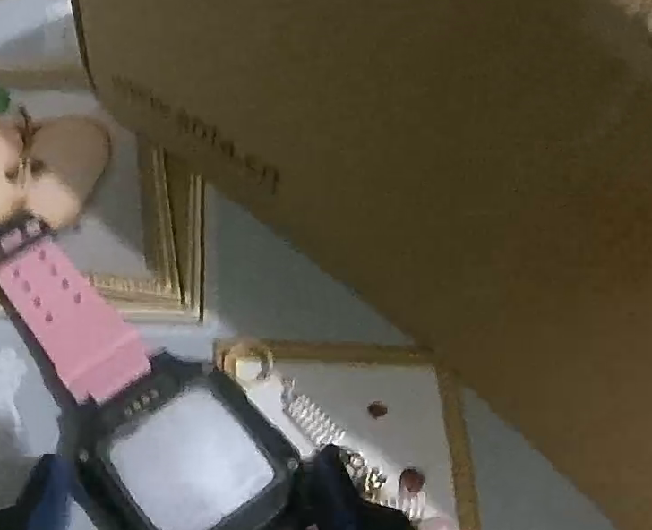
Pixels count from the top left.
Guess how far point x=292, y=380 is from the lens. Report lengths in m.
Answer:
Approx. 0.14 meters.
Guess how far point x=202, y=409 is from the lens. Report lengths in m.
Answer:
Approx. 0.12 meters.
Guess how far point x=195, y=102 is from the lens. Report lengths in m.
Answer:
Approx. 0.16 meters.
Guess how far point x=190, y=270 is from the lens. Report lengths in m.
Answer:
Approx. 0.16 meters.
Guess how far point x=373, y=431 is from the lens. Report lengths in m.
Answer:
Approx. 0.14 meters.
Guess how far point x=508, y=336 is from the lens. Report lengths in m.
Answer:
Approx. 0.13 meters.
